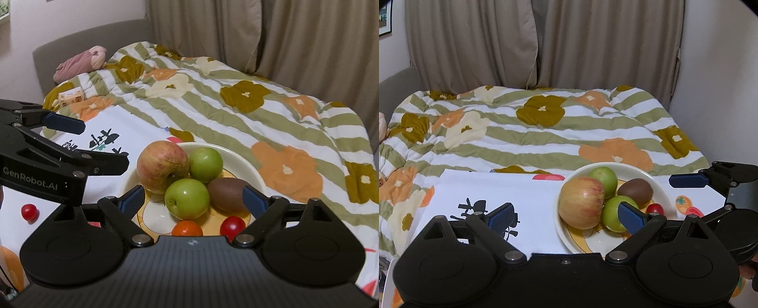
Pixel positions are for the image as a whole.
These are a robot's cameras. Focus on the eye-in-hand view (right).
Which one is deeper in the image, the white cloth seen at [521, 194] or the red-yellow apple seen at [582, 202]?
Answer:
the white cloth
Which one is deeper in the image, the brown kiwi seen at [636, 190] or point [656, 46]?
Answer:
point [656, 46]
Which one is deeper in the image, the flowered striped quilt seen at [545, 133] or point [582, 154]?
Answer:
the flowered striped quilt seen at [545, 133]
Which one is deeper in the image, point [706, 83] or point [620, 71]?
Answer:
point [620, 71]
